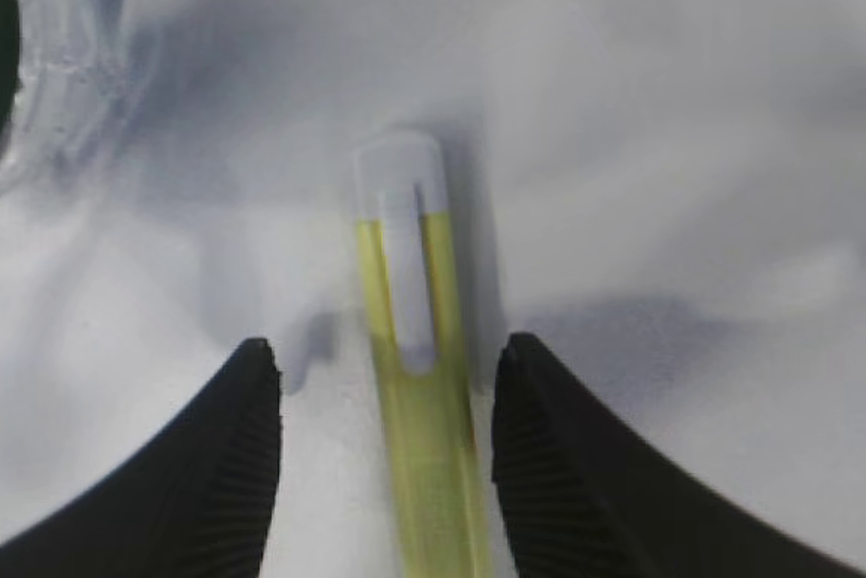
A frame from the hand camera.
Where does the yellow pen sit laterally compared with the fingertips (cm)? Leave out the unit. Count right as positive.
+0.6

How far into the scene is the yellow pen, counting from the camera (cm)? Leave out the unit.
11.8

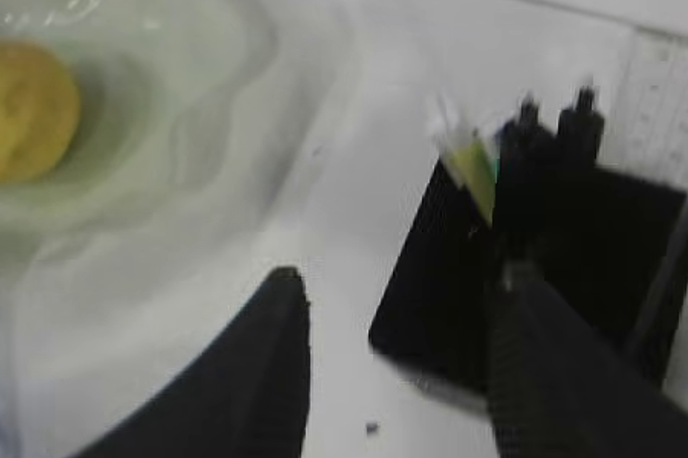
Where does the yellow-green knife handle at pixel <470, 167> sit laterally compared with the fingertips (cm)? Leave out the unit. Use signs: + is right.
+2.3

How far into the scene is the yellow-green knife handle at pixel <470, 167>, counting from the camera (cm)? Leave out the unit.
20.9

